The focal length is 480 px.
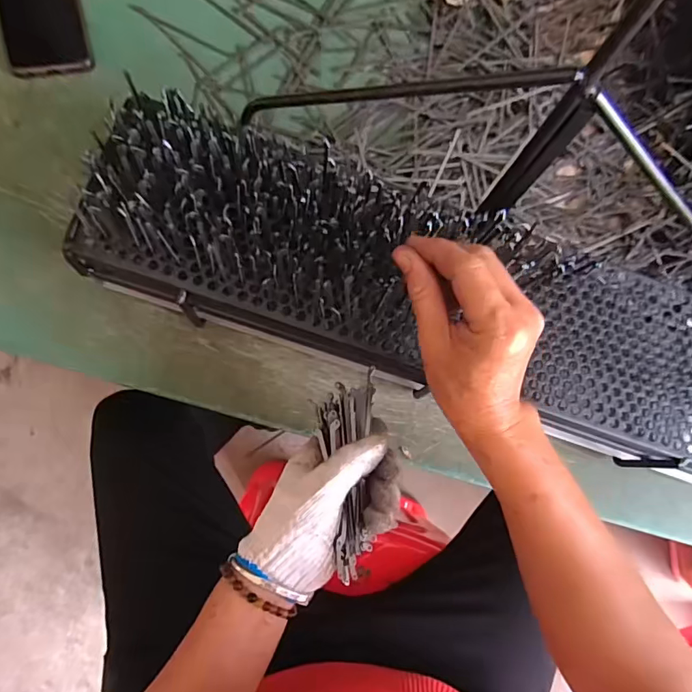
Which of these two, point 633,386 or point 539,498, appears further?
point 633,386

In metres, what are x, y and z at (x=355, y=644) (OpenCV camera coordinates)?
(0.009, 0.283, 0.411)

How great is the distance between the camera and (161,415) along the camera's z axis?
1.803ft

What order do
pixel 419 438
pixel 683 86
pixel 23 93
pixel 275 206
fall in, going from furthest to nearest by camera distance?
1. pixel 683 86
2. pixel 23 93
3. pixel 419 438
4. pixel 275 206

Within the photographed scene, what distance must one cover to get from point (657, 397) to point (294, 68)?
479mm

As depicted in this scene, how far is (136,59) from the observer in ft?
1.727

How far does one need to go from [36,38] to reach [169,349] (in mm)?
334

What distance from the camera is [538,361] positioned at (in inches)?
15.59

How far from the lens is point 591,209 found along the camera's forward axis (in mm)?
539

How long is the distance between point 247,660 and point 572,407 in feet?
1.027

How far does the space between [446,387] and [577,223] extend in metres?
0.344

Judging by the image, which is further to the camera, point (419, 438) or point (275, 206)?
point (419, 438)

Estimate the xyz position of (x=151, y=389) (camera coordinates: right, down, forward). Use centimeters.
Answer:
(-17.6, 4.4, 43.4)

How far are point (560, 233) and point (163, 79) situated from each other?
1.417ft

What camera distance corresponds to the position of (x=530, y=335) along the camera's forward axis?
0.267 m

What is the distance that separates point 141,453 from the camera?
1.727 feet

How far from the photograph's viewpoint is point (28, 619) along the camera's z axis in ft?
2.947

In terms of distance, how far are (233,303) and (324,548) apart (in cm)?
19.9

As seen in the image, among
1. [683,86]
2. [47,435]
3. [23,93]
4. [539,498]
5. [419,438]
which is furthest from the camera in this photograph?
[47,435]

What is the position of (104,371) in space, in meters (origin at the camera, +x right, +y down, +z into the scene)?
(-0.217, 0.028, 0.434)

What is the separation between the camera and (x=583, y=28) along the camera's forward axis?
1.948ft

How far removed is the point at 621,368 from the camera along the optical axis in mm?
402
